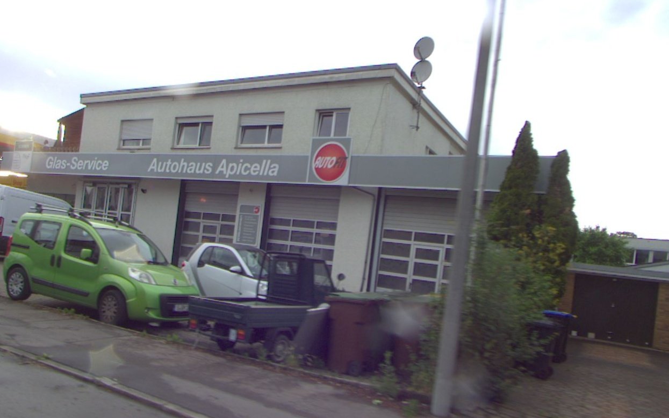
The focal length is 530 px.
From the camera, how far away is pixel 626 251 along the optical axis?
196 ft

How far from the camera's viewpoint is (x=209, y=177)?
19153mm

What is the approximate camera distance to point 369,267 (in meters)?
16.8

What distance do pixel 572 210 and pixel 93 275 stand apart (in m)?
11.4

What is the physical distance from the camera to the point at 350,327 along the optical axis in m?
7.14

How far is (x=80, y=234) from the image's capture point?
431 inches

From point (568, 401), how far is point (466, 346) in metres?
2.25

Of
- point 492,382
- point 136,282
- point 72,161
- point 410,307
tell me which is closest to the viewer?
point 492,382

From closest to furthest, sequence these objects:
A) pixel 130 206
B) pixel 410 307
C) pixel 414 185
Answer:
pixel 410 307
pixel 414 185
pixel 130 206

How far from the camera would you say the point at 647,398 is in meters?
8.61

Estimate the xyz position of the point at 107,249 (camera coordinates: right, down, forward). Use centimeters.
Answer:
(-389, 66, 875)

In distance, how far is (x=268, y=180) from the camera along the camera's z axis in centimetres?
1800

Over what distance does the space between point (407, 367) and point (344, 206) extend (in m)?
10.3

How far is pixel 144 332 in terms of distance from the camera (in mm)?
8411

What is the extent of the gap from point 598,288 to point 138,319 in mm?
16319

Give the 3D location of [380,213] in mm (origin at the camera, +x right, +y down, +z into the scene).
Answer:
(1420, 153, 17041)

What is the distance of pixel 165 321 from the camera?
8.43 meters

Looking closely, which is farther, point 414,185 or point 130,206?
point 130,206

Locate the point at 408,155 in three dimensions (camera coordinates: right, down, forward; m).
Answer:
(2.54, -1.78, 19.13)

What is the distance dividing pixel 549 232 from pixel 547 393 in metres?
6.08

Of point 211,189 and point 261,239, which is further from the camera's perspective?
point 211,189

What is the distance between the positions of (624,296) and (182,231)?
16.1 meters

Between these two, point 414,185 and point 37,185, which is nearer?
point 414,185
